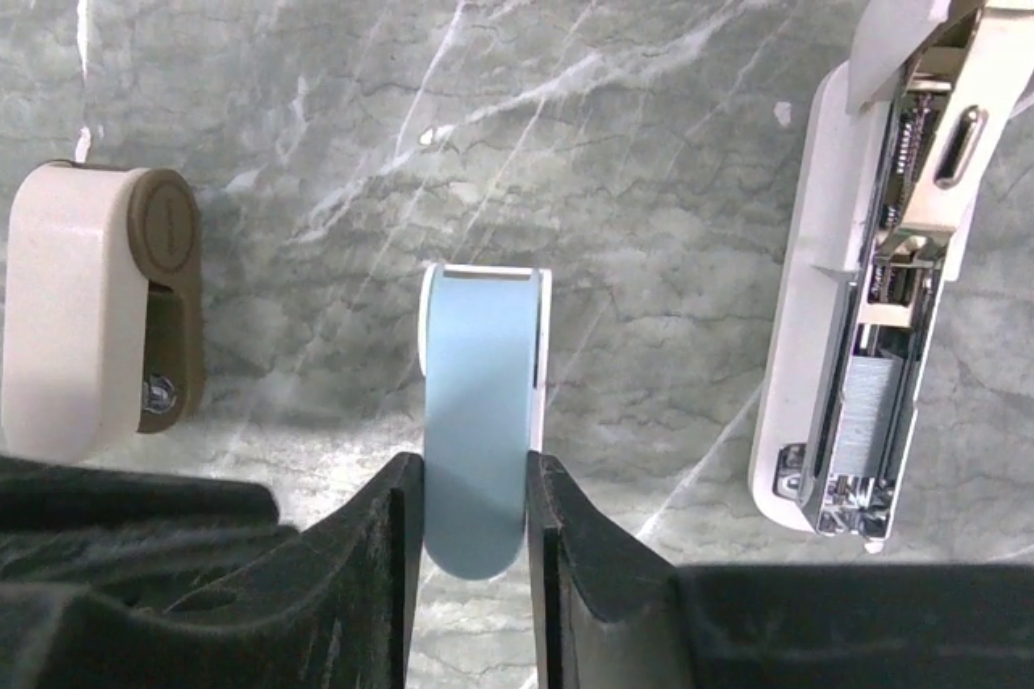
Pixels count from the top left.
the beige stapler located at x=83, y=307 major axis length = 59 millimetres
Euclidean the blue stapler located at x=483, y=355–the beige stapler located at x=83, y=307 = 82 millimetres
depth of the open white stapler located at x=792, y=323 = 157 millimetres
